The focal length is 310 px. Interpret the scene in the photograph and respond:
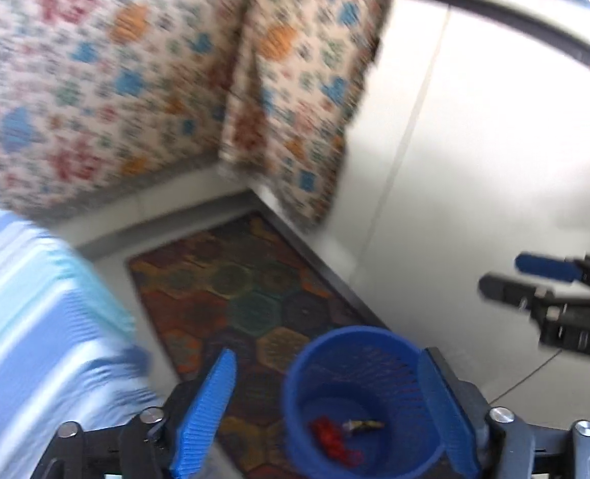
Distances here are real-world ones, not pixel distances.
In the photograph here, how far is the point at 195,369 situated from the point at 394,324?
0.449 m

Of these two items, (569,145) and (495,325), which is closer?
(569,145)

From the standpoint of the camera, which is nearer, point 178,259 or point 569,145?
point 569,145

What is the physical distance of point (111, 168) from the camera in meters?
0.610

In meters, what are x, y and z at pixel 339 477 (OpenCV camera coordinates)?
(0.049, 0.291, 0.301)

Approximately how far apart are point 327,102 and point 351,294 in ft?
1.552

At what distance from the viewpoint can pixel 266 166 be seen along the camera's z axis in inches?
30.45

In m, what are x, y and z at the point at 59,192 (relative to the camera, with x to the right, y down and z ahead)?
(-0.519, -0.116, 0.543)

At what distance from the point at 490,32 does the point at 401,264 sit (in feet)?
1.485

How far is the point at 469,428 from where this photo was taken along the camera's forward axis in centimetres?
5.9

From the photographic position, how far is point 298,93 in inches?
22.43

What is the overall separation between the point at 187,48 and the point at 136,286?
1.925ft

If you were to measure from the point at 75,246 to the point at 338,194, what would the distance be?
65.1 cm

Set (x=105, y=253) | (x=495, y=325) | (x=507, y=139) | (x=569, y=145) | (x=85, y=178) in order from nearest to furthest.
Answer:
(x=569, y=145) → (x=507, y=139) → (x=495, y=325) → (x=85, y=178) → (x=105, y=253)

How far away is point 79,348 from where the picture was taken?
6.67 inches

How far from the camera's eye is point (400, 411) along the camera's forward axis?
0.488m

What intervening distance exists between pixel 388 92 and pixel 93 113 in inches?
22.32

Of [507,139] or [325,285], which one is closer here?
[507,139]

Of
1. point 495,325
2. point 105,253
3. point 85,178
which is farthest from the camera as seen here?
point 105,253

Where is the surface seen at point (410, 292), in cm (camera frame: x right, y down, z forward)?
(23.0, 10.3, 59.1)

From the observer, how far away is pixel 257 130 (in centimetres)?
73.3

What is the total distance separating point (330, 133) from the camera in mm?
578

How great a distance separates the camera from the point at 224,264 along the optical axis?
848 mm
